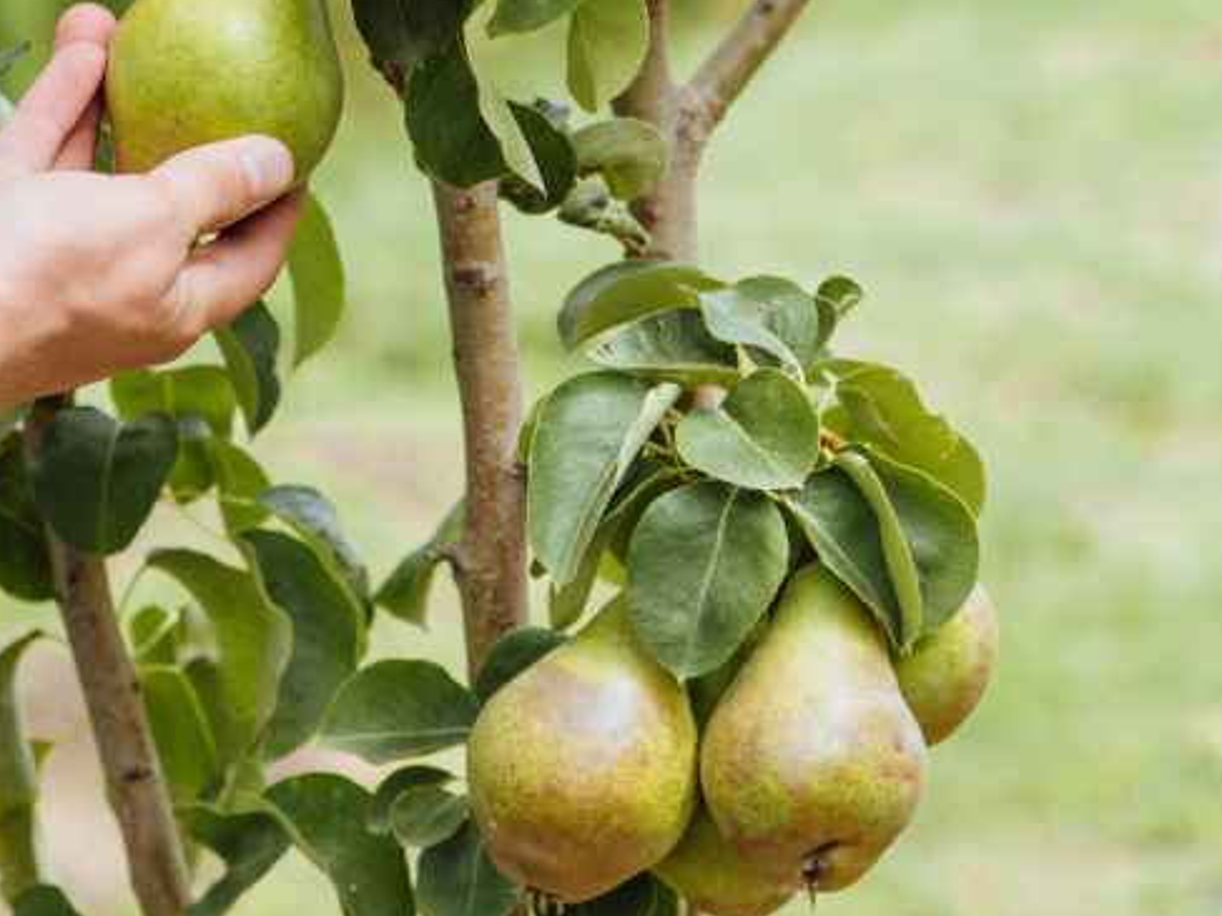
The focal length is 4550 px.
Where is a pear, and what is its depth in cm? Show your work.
Location: (814, 741)
Endpoints: (804, 884), (821, 568)
Apparent size = √((821 − 804)² + (884 − 568)²) = 316 px
Physical size ≈ 9.3 cm
Distance from the camera = focal length × physical size / apparent size = 4550 × 9.3 / 316 = 133.9 cm
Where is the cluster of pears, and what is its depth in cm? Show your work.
Location: (731, 761)
Endpoints: (480, 814), (987, 683)
Apparent size = √((987 − 480)² + (814 − 683)²) = 524 px
Physical size ≈ 15.5 cm
Distance from the camera = focal length × physical size / apparent size = 4550 × 15.5 / 524 = 134.6 cm
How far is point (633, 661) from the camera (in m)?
1.36
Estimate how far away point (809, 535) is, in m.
1.36
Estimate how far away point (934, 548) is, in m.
1.37
